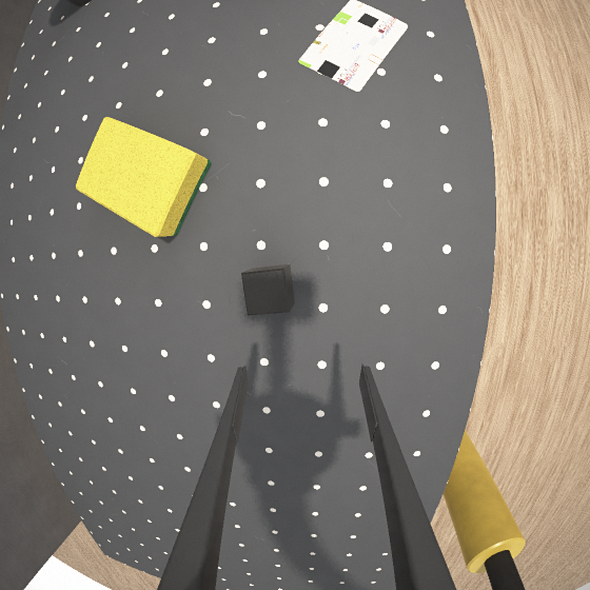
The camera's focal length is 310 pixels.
The block located at x=268, y=290 lies at roughly 19.7 cm from the camera.
Measured from the camera, the sponge located at x=142, y=177 is 18.9 cm away.
Point x=350, y=489 is at a depth of 25.7 cm.
The camera is separated from the card located at x=353, y=44 by 18.0 cm.
Ranking point x=279, y=490 and point x=346, y=199 by depth, the farther comes out as point x=279, y=490.
Comparing point x=454, y=91 with point x=116, y=248, the nearer to the camera is point x=454, y=91.
The distance separating the sponge located at x=142, y=177 and the block located at x=268, y=290 is roughly 12.2 cm.
